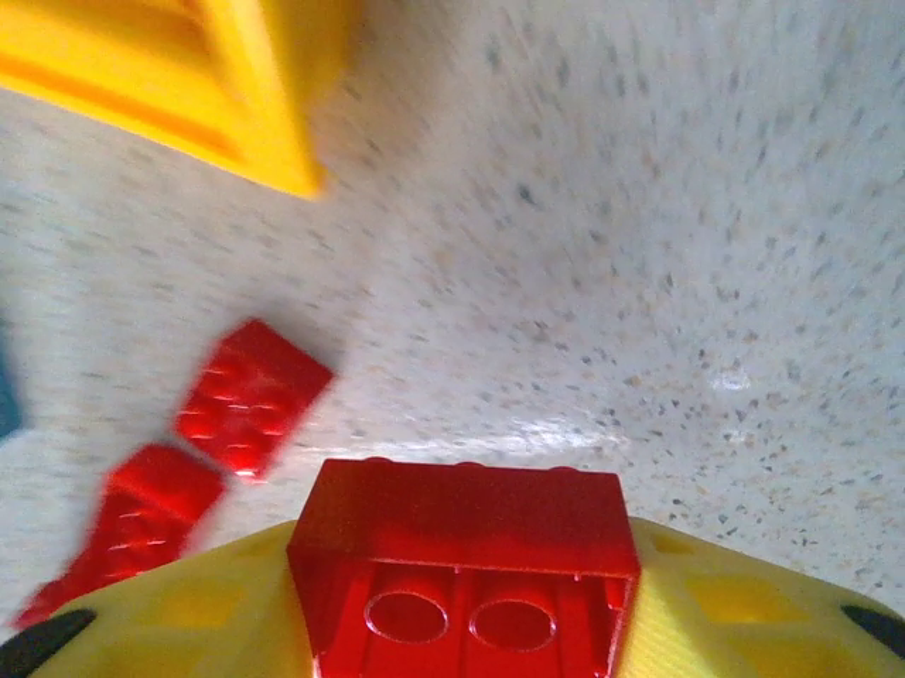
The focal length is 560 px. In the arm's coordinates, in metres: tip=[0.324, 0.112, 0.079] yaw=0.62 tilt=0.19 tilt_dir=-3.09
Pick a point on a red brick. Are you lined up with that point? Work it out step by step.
Red brick: at (460, 544)
Going straight down, the gripper lands at: (462, 550)
Offset right in the picture ≈ 0.002 m
Offset up in the picture ≈ 0.013 m
Picture right, in the arm's axes = (cos(yaw), sin(yaw)) = (cos(0.62), sin(0.62)) = (0.814, 0.581)
Picture up, in the arm's axes = (-sin(yaw), cos(yaw)) = (-0.581, 0.814)
Move = offset right × picture right + offset up × picture up = 0.002 × (0.814, 0.581) + 0.013 × (-0.581, 0.814) = (-0.006, 0.012) m
Target = tip + move = (0.324, 0.112) + (-0.006, 0.012) = (0.318, 0.124) m
Distance to move = √((-0.006)² + 0.012²) = 0.013 m
Lined up (within 0.02 m)? 0.013 < 0.02, so yes
